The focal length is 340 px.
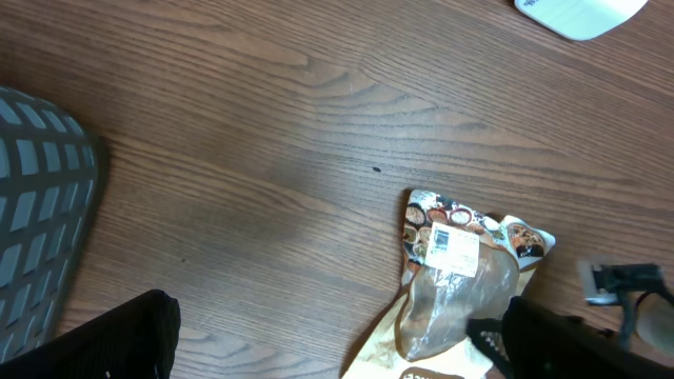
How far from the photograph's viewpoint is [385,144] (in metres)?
0.334

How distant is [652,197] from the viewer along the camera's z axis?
0.372 meters

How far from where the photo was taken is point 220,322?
1.111ft

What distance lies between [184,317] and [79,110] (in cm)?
21.5

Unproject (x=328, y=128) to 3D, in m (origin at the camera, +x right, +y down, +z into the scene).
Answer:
(-0.010, -0.059, 0.326)

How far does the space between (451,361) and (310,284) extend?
178mm

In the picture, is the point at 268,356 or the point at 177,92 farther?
the point at 268,356

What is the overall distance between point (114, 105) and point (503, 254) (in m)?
0.405

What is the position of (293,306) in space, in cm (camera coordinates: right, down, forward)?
(-4.6, 11.7, 34.4)

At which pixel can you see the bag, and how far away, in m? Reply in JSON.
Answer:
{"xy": [453, 284], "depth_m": 0.347}

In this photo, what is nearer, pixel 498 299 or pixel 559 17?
pixel 559 17

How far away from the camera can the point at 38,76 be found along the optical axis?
0.965 ft

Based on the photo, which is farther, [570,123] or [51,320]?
[570,123]

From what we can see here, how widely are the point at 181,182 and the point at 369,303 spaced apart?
0.219 meters

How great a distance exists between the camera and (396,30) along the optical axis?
321 mm

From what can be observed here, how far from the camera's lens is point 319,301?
0.347 metres

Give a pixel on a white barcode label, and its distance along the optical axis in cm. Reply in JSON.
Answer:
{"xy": [454, 244], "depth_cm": 34.6}

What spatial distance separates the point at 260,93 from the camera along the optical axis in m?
0.316

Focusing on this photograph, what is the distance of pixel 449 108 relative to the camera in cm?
33.6
